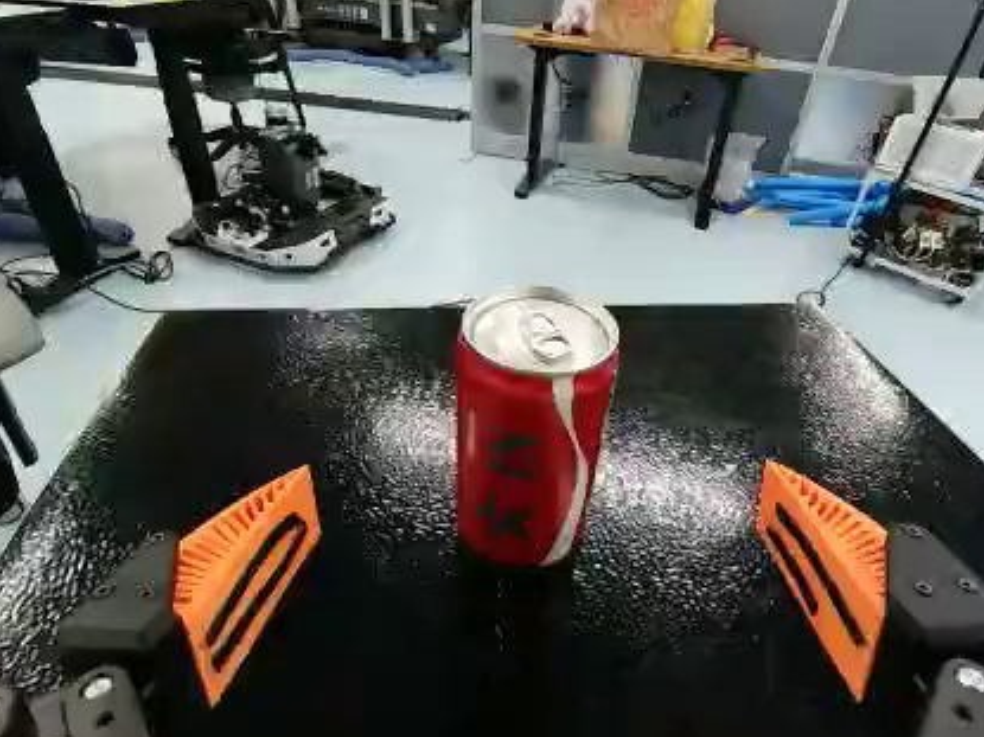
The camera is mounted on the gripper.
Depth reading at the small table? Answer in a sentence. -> It's 2.134 m away.
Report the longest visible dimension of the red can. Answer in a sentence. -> It comes to about 0.111 m.
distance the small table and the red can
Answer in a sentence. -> They're about 2.310 m apart.
